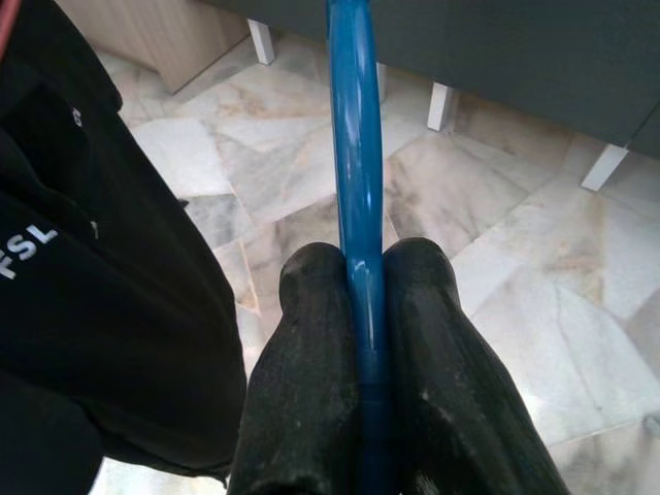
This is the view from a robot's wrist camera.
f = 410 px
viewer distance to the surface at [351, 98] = 90 millimetres
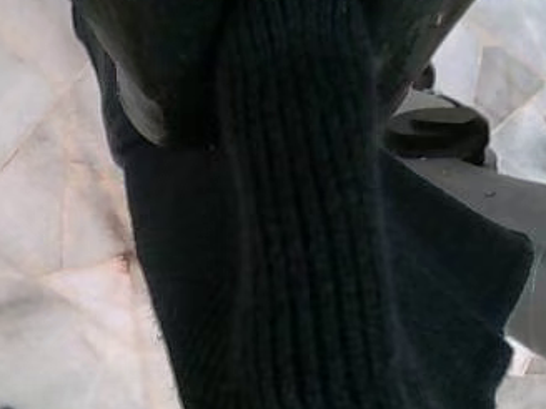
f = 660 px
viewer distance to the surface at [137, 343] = 1013 millimetres
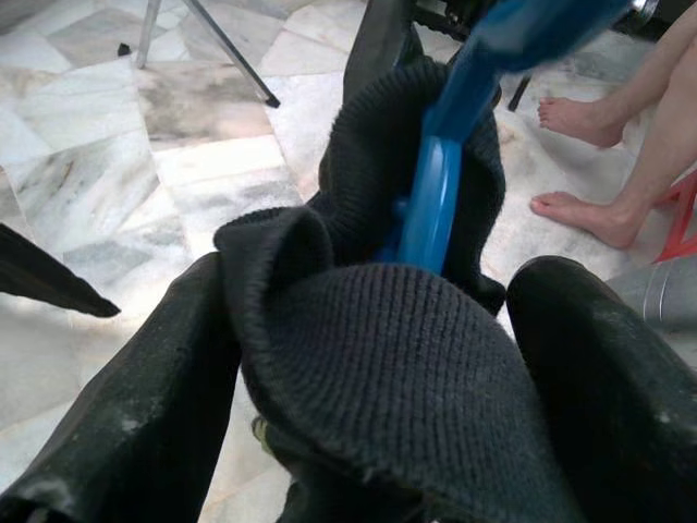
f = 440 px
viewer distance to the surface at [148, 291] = 894 millimetres
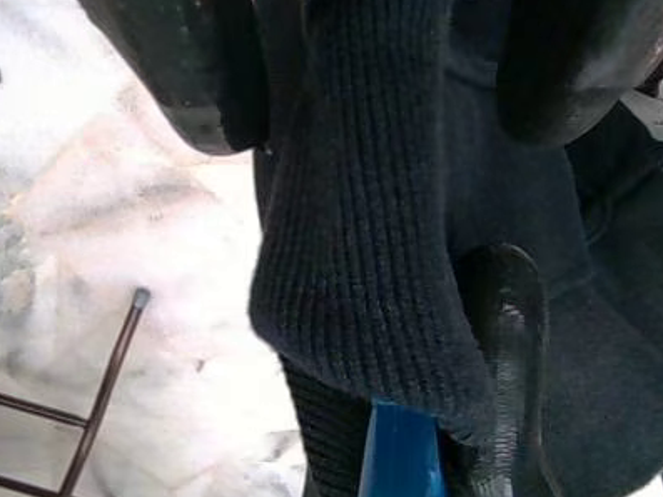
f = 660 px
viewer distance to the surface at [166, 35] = 67 millimetres
